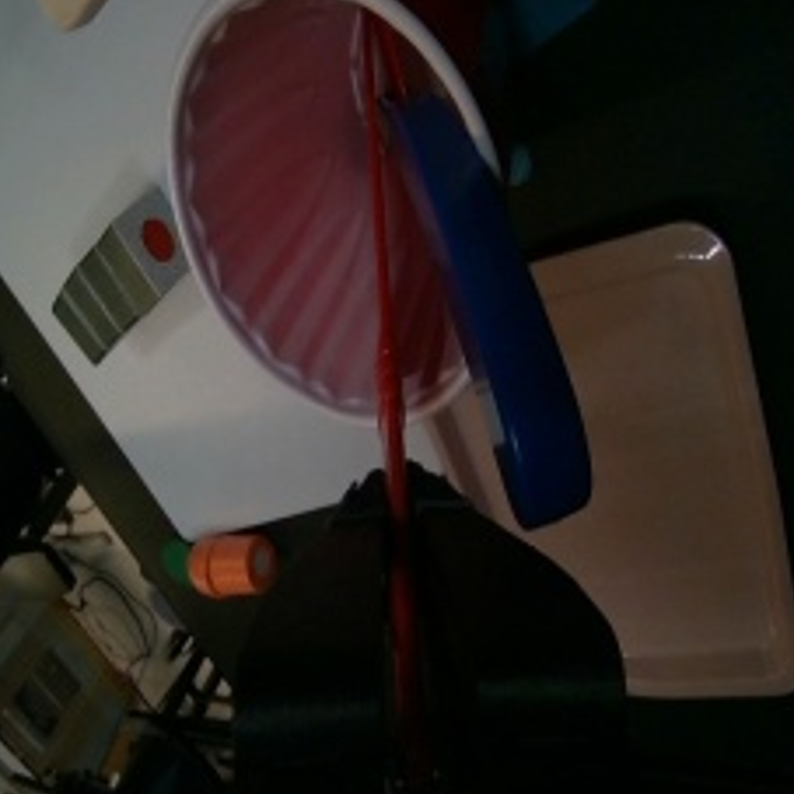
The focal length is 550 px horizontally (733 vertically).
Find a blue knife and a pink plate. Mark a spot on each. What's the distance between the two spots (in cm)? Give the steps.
Blue knife: pixel (498, 302), depth ≈ 11.2 cm
Pink plate: pixel (673, 442), depth ≈ 25.6 cm
Offset in the image plane ≈ 11.8 cm
Depth offset = 25.6 − 11.2 = 14.4 cm
Distance = √(offset in the image plane² + depth offset²) = √(11.8² + 14.4²) = 18.6 cm
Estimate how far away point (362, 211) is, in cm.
21.2
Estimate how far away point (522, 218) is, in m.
0.24
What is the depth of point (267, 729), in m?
0.07
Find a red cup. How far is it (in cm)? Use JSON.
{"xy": [271, 197], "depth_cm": 19.8}
